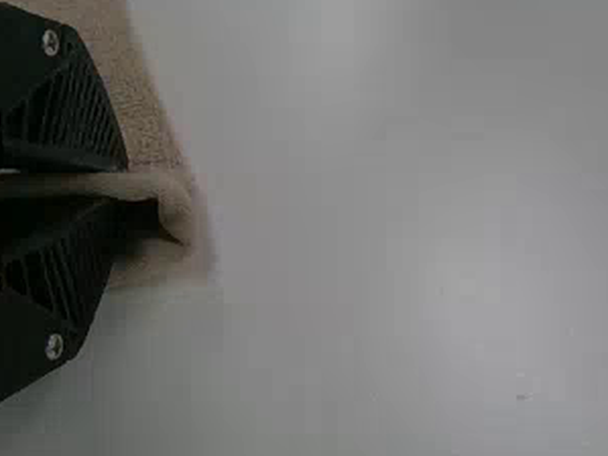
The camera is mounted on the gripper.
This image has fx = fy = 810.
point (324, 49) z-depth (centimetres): 32.4
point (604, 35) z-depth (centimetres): 41.2
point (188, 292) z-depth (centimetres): 20.2
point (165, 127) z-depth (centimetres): 24.9
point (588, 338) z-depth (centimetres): 21.7
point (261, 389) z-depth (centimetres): 18.3
